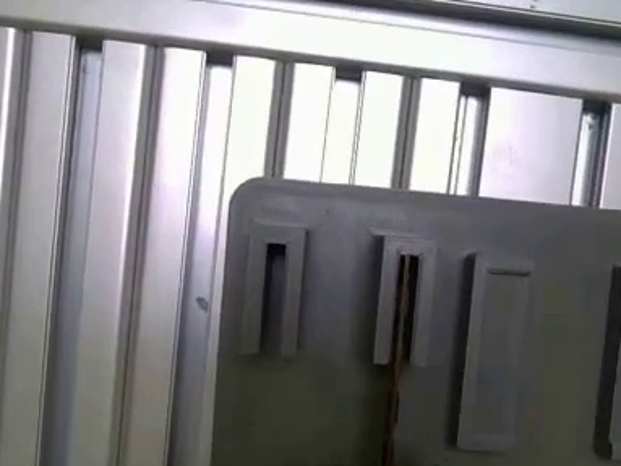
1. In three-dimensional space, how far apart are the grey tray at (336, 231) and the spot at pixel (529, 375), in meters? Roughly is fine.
0.07 meters
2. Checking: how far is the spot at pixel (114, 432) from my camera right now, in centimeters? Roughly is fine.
20 centimeters
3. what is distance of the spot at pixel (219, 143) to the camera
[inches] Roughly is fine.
8 inches
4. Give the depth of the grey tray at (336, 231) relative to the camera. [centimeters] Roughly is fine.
19 centimeters
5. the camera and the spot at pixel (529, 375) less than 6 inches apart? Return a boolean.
false
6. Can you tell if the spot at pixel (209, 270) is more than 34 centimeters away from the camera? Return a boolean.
false
